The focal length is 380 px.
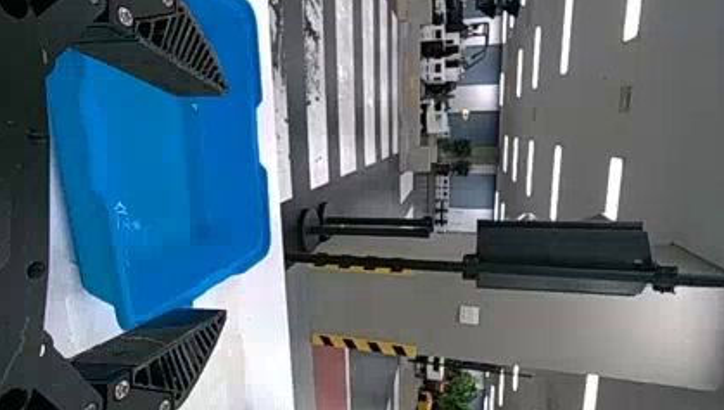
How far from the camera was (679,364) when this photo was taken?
2.248 m

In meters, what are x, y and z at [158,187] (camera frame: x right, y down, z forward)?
(-0.228, -0.019, 0.418)

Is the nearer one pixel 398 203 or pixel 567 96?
pixel 567 96

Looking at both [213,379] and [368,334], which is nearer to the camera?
[213,379]

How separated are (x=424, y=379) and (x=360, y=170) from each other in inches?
280.92

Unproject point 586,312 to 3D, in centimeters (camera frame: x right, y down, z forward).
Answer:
(140.7, 67.3, 232.3)

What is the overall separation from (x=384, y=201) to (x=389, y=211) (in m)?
0.369

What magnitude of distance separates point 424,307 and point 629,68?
3.214 meters

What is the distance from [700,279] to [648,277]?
6.99 inches

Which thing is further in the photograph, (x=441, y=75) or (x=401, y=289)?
(x=441, y=75)

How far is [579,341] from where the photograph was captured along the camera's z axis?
7.791 ft

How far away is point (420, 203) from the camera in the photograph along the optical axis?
943.0 centimetres

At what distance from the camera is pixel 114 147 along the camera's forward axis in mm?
361

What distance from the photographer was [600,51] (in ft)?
14.489

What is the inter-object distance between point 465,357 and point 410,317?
465 millimetres

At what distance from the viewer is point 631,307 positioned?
224.7 cm

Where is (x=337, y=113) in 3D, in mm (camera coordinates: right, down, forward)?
(-216, -822, 3347)

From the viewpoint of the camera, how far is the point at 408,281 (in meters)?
2.583

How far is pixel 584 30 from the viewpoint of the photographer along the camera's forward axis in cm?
496.9

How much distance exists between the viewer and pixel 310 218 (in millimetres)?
2752

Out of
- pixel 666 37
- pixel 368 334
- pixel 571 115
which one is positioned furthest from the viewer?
pixel 571 115

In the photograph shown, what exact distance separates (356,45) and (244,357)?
12.405 ft

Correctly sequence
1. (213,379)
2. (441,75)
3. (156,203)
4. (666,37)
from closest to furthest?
(156,203), (213,379), (666,37), (441,75)
